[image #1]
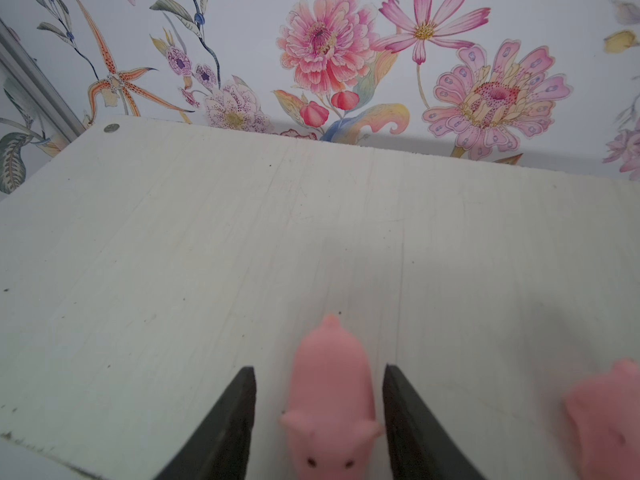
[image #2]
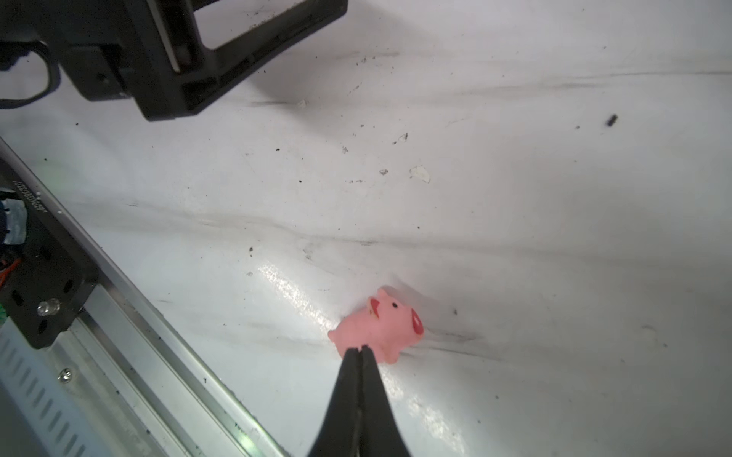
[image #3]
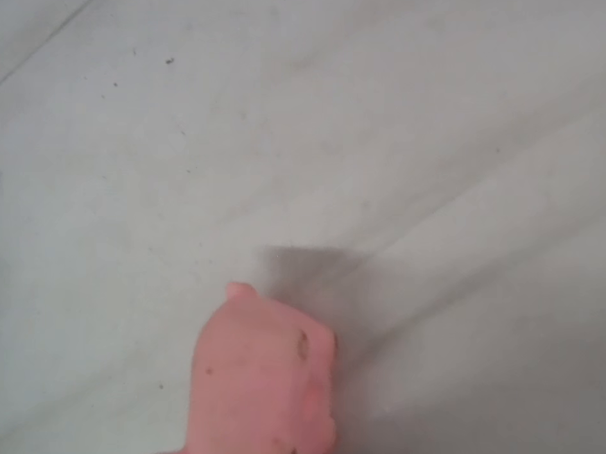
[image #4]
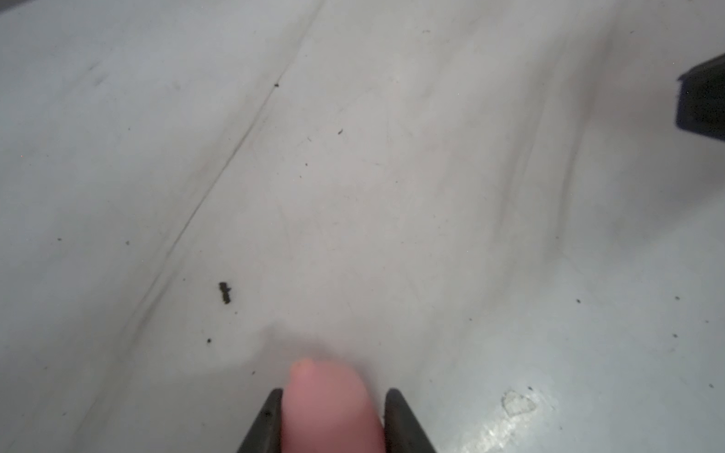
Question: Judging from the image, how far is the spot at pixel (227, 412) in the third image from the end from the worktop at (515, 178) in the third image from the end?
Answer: Roughly 9 inches.

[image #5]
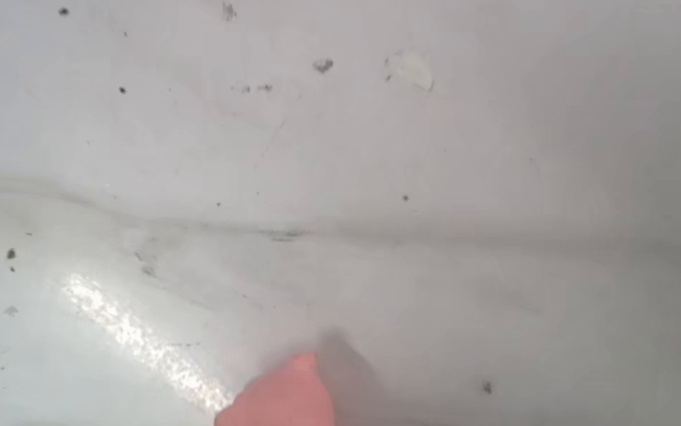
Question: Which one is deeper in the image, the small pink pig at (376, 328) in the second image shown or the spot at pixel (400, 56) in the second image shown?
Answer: The spot at pixel (400, 56) in the second image shown is deeper.

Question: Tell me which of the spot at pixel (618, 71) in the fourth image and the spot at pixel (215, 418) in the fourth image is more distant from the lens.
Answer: The spot at pixel (618, 71) in the fourth image.

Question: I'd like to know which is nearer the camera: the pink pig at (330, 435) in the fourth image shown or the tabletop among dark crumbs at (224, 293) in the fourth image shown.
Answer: The pink pig is nearer.

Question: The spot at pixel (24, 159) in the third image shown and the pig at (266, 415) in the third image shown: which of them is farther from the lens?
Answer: The spot at pixel (24, 159) in the third image shown, by depth.

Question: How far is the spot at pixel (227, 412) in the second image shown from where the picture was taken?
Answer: 7 inches from the camera.

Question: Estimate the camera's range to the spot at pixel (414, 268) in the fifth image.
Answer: That's 5 inches.

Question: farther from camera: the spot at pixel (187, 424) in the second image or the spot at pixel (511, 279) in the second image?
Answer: The spot at pixel (187, 424) in the second image is the farther one.

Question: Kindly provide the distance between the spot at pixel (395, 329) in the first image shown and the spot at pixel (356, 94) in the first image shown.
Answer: I get 13 inches.

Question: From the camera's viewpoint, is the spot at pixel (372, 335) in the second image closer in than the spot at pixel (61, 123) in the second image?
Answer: Yes

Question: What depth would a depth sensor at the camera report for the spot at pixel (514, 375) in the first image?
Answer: That's 4 inches.

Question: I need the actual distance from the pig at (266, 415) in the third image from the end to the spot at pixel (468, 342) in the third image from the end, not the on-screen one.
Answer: roughly 2 inches

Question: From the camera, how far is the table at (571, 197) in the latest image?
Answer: The camera is 5 inches from the table at (571, 197) in the latest image.

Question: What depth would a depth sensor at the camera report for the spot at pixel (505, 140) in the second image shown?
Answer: Roughly 6 inches from the viewpoint.

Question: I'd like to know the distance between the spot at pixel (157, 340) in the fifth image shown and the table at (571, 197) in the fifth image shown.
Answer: Approximately 4 inches.

